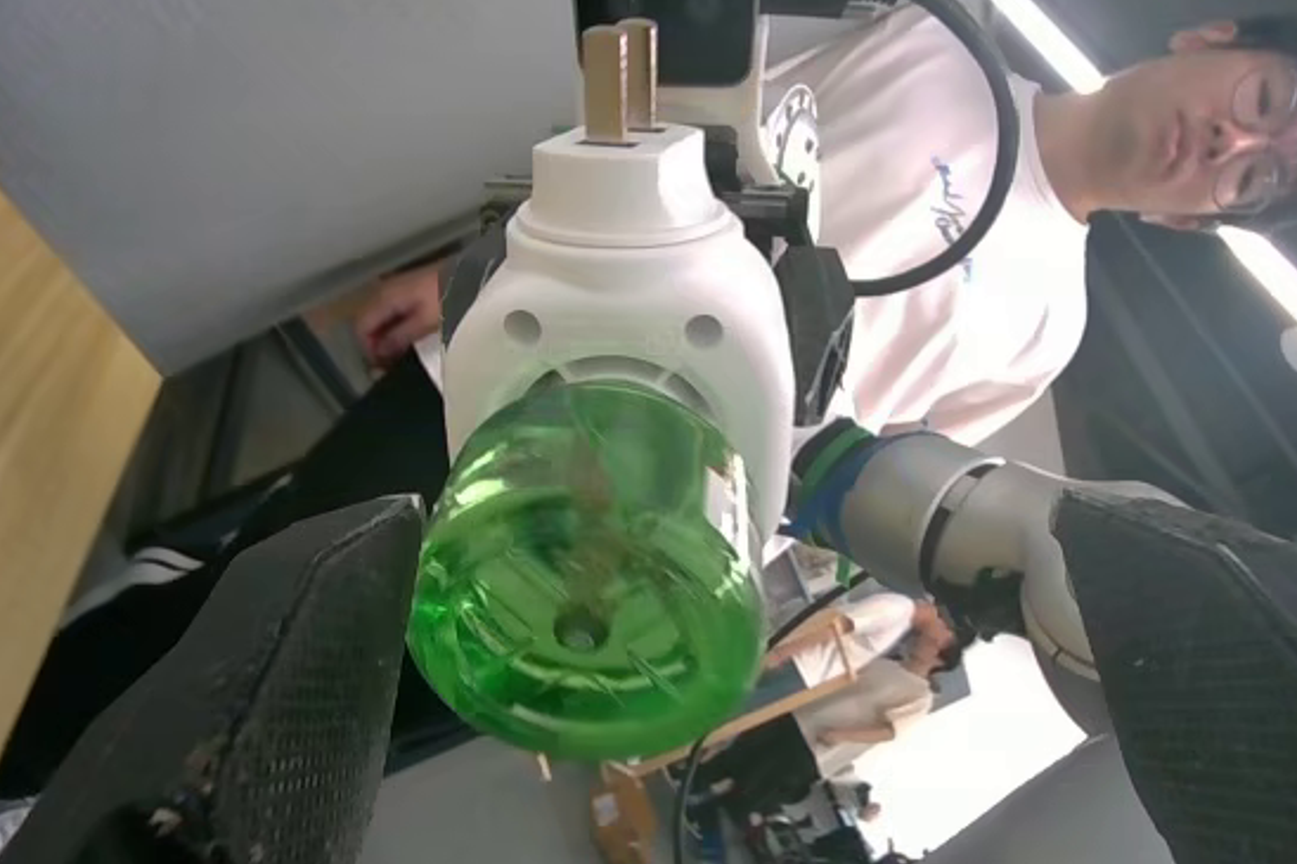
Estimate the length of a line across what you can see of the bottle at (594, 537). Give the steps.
Real span ≈ 4.6 cm
Edge pixels: (579, 760), (605, 377)
Span in pixels = sqrt((605 - 579)^2 + (760 - 377)^2) = 384 px
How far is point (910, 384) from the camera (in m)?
0.886
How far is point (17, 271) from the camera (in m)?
0.468
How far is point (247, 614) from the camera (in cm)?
7.1
